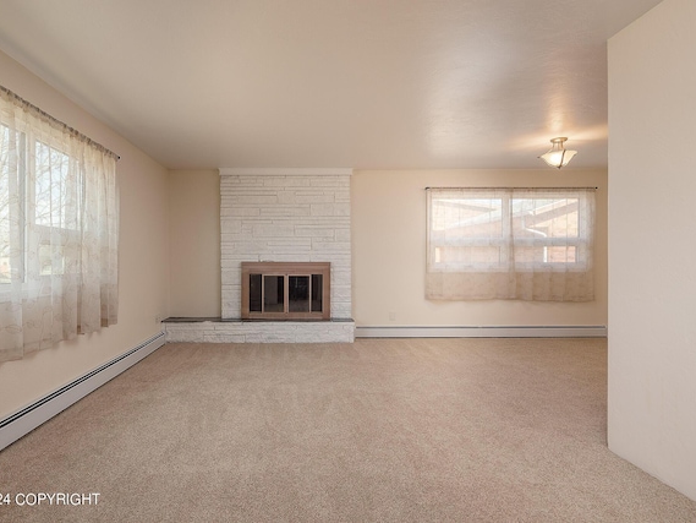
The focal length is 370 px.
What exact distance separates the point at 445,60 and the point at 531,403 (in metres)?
2.62

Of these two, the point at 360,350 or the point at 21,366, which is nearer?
the point at 21,366

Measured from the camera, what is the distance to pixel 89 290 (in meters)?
3.21

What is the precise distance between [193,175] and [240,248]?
130 cm

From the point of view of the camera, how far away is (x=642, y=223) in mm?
1922

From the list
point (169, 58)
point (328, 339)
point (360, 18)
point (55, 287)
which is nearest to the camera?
point (360, 18)

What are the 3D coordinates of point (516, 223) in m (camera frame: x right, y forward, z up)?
(2.49, 5.44, 0.56)

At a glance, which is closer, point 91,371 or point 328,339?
point 91,371

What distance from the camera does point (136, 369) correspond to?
3.97m

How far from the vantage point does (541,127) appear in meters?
3.66

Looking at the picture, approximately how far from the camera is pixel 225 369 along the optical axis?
3.90 metres

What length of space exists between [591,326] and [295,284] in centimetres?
446

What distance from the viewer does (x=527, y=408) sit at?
2.84 meters

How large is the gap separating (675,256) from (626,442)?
1.07m

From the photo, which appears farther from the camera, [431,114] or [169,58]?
[431,114]

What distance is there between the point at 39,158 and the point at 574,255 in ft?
20.3

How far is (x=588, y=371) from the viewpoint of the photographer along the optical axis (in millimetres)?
3797

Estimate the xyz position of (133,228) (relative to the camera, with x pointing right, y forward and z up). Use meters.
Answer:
(-2.47, 4.38, 0.38)

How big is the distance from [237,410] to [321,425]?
2.26 ft

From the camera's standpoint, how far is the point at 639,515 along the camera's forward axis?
63.7 inches

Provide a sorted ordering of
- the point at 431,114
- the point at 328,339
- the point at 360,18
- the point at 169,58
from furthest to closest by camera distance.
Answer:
the point at 328,339
the point at 431,114
the point at 169,58
the point at 360,18

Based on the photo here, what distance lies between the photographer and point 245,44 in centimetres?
222

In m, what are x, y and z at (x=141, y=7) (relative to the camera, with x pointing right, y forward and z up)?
(-1.04, 1.91, 1.28)
